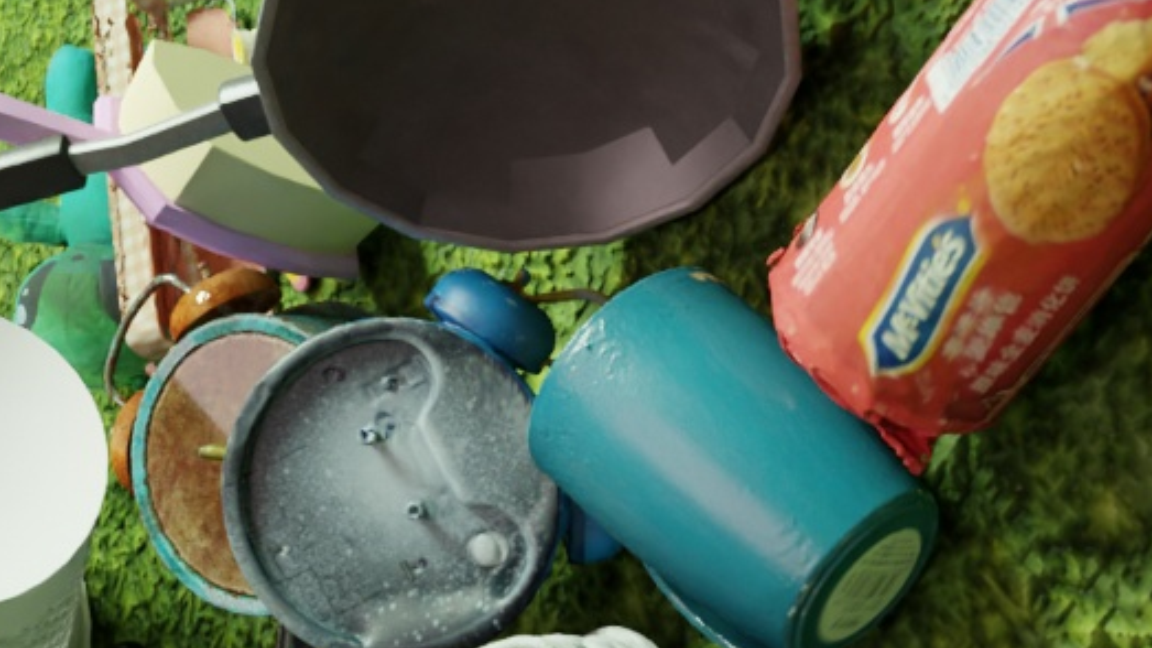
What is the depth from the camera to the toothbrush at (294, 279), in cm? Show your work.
Edges: (234, 28), (303, 292)
True size across the view ≈ 12.3 cm
Apparent size = √((303 - 234)² + (292 - 28)²) = 273 px
Focal length ≈ 2020 px
Depth = focal length × true size / apparent size = 2020 × 12.3 / 273 = 91.0 cm
